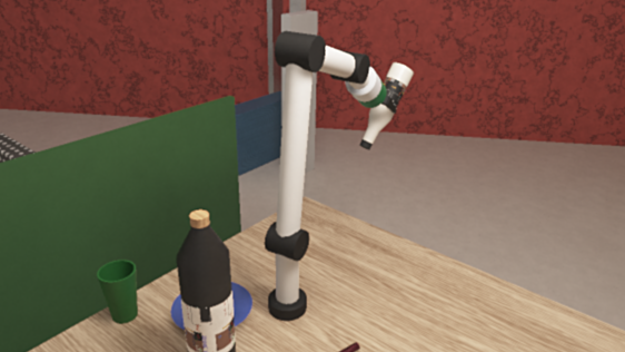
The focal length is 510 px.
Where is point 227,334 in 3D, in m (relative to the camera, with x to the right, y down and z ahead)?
(-0.151, 0.282, 0.909)

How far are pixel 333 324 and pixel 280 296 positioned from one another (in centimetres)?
12.2

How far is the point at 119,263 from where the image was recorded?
3.424 feet

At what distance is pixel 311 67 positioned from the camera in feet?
2.821

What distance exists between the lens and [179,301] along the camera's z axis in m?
1.085

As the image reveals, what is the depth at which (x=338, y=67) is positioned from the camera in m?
0.981

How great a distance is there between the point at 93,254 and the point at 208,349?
634 mm

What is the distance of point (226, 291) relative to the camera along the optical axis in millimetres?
871

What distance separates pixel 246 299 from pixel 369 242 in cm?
37.8

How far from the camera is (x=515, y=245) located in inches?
93.59

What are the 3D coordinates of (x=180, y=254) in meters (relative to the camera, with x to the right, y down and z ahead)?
(-0.216, 0.129, 0.840)

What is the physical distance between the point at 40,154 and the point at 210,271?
2.036 feet

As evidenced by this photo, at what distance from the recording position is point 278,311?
1040 mm

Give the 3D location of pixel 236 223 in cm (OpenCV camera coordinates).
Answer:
(-26.7, 16.6, 179.1)

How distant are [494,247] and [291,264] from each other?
1.630 meters

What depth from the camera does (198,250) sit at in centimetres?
82.4

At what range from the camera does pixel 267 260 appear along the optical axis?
4.073 ft
